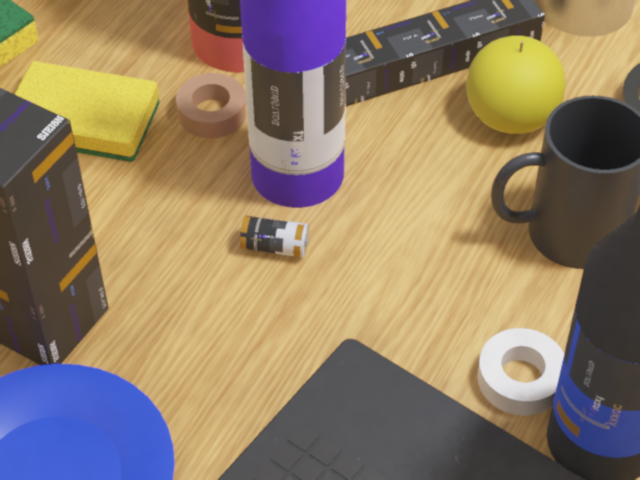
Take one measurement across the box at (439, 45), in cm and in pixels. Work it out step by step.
Real span: about 5.6 cm
Opposite edges: (429, 12), (449, 74)
Span in the image = sqrt((449 - 429)^2 + (74 - 12)^2) = 65 px
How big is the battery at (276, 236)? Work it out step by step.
Real span: about 5.2 cm
Opposite edges: (241, 231), (308, 241)
Span in the image = sqrt((308 - 241)^2 + (241 - 231)^2) = 68 px
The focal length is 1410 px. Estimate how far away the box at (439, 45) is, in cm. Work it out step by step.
Distance from the camera = focal length * real span / span in the image = 1410 * 5.6 / 65 = 121.5 cm
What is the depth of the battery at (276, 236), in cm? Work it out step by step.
Distance from the camera = focal length * real span / span in the image = 1410 * 5.2 / 68 = 107.8 cm
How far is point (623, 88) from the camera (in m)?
1.174
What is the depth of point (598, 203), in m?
1.024
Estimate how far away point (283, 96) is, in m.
1.028
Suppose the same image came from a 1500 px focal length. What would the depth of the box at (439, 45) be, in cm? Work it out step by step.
Distance from the camera = focal length * real span / span in the image = 1500 * 5.6 / 65 = 129.2 cm
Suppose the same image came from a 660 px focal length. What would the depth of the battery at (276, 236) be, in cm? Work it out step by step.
Distance from the camera = focal length * real span / span in the image = 660 * 5.2 / 68 = 50.5 cm
